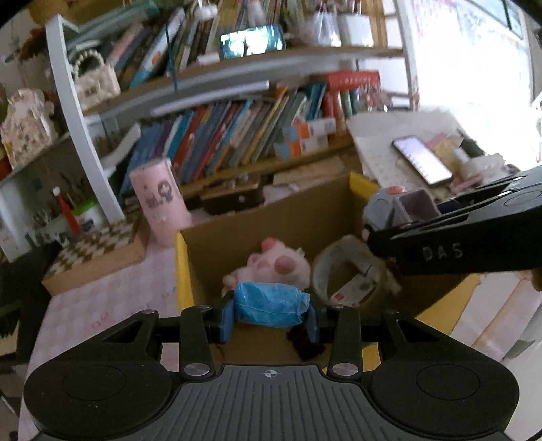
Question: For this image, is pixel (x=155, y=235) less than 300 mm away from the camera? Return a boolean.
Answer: False

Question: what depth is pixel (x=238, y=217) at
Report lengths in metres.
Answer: ~0.297 m.

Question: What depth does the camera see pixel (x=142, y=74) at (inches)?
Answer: ~17.9 in.

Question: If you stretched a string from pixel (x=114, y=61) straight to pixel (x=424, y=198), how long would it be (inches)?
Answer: ~26.1 in.

